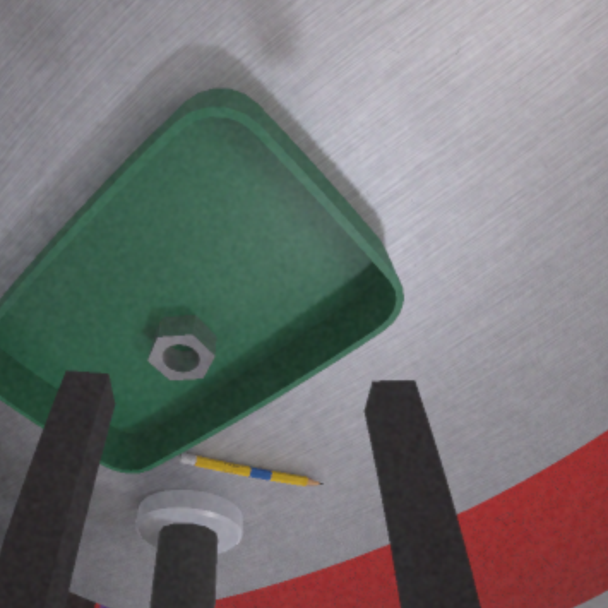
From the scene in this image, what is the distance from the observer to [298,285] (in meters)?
0.26

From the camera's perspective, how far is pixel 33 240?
23.0cm

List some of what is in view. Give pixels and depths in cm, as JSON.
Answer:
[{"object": "nut", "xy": [177, 358], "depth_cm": 27.2}, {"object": "tray", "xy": [199, 261], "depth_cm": 24.4}, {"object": "pencil", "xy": [245, 470], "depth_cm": 35.0}]

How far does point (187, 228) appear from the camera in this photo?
232mm

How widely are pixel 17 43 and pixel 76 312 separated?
147 millimetres

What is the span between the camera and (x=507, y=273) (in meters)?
0.27

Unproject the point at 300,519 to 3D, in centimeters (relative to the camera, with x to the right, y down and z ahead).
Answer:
(0.1, 19.0, 41.2)

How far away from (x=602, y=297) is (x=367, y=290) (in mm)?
167

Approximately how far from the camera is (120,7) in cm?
16.9

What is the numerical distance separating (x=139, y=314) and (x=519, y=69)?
0.759 feet

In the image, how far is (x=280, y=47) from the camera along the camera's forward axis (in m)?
0.19

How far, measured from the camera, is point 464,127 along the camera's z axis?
0.714ft

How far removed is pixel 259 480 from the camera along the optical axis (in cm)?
36.8

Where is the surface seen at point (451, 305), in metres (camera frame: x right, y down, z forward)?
(0.085, 0.002, 0.281)
